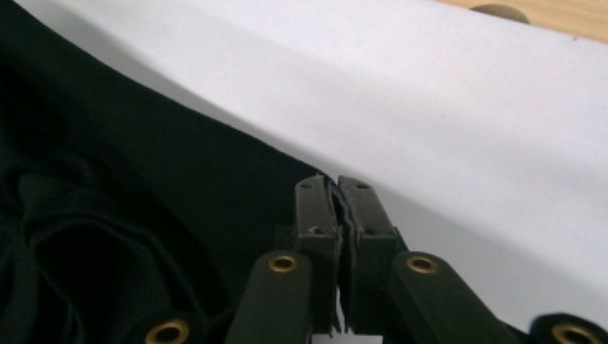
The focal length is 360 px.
For point (x=433, y=95) versus point (x=403, y=265), closer to the camera is point (x=403, y=265).
The distance from the camera to point (x=333, y=245) is 79 millimetres.
Of point (x=231, y=23) and point (x=605, y=174), the lower depth value goes to point (x=605, y=174).
